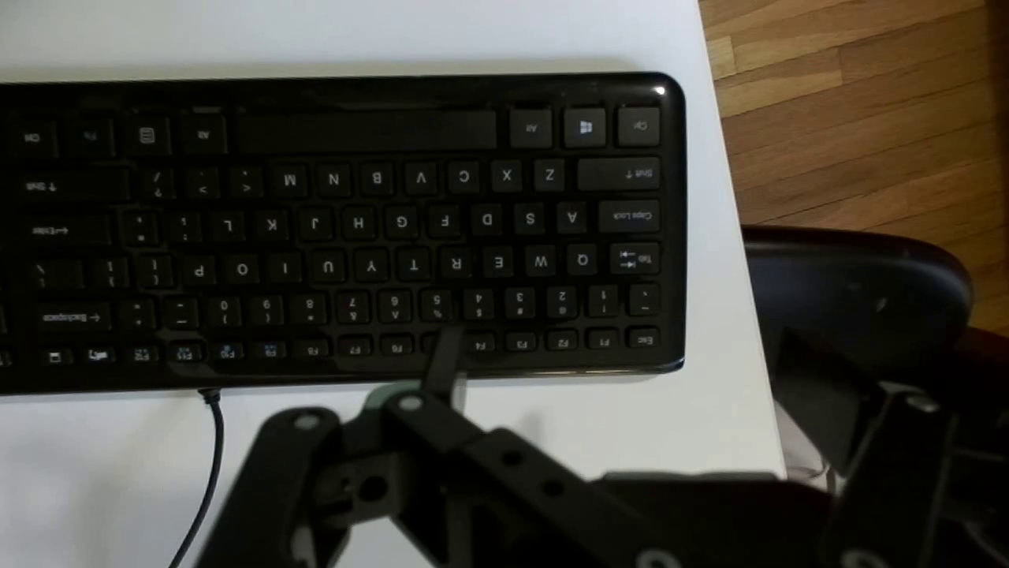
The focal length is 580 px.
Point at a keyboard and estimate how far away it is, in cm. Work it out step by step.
Pixel: (261, 226)
Edge pixels: (338, 79), (345, 382)
Apparent span = sqrt((345 - 338)**2 + (382 - 79)**2) = 303 px
Real span ~ 13.6 cm
Depth = focal length * real span / apparent span = 580 * 13.6 / 303 = 26.0 cm
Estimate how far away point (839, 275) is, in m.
0.346
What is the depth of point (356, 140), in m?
0.253
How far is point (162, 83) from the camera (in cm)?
25.1
